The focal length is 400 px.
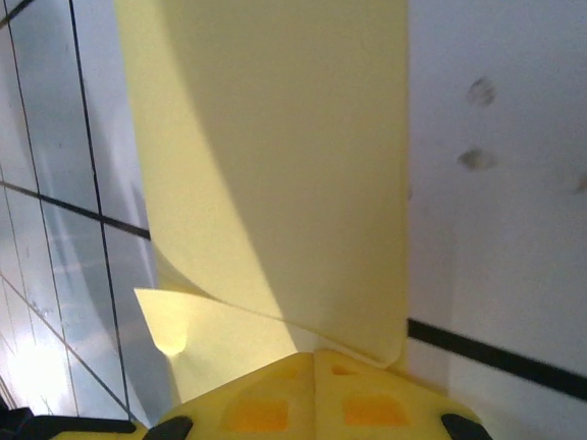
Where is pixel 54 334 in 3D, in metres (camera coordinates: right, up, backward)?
(-0.172, -0.083, -0.291)

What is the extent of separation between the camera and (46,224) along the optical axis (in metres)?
0.251

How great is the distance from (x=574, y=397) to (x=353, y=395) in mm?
33

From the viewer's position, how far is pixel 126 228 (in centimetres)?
16.2

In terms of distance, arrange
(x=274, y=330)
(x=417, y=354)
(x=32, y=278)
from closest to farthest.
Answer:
(x=417, y=354) → (x=274, y=330) → (x=32, y=278)

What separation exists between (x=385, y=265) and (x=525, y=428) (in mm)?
34

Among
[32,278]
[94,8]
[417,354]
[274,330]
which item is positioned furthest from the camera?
[32,278]

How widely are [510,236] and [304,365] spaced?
46 mm

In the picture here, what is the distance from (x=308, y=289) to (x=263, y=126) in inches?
1.51

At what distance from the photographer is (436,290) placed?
70mm

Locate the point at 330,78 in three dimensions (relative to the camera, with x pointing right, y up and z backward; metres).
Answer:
(0.007, 0.027, -0.078)

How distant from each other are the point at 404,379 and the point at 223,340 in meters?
0.061

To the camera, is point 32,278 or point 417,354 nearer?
point 417,354

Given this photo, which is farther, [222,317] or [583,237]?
[222,317]

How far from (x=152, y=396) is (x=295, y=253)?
0.416 ft

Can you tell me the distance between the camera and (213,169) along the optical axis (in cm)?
10.8

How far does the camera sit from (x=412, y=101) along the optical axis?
6.7 centimetres

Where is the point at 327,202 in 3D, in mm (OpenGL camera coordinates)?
(7, 4, -83)

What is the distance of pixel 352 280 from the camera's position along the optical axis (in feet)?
0.268

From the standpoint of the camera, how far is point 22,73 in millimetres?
226

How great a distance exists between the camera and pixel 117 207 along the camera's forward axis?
16.5cm

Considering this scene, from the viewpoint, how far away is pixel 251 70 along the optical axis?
0.302ft

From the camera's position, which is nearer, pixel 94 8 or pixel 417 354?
pixel 417 354
